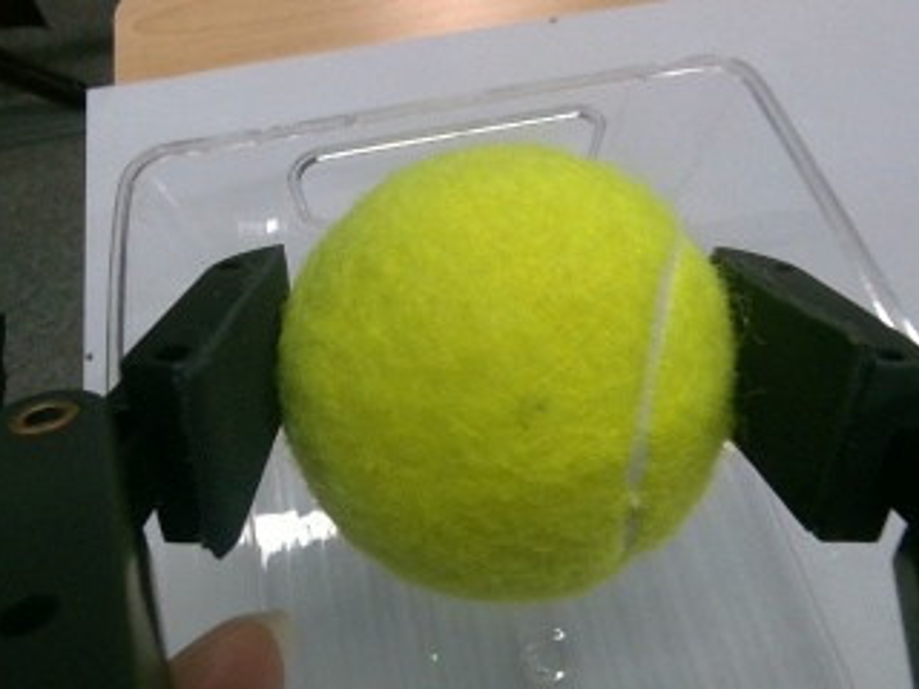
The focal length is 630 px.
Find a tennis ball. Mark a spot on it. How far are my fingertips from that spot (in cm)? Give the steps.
Where the fingertips would meet: pixel (483, 317), depth ≈ 10.8 cm
Tennis ball: pixel (504, 345), depth ≈ 6.2 cm
Ahead = object depth − fingertip depth = 6.2 − 10.8 = -4.6 cm
Right of the fingertips ≈ 0.0 cm
Down from the fingertips ≈ 0.5 cm
Distance = √(ahead² + right² + down²) = √((-4.6)² + 0.0² + 0.5²) = 4.6 cm
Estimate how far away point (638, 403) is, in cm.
6.4
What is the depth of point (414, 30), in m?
0.309
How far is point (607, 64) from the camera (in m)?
0.266
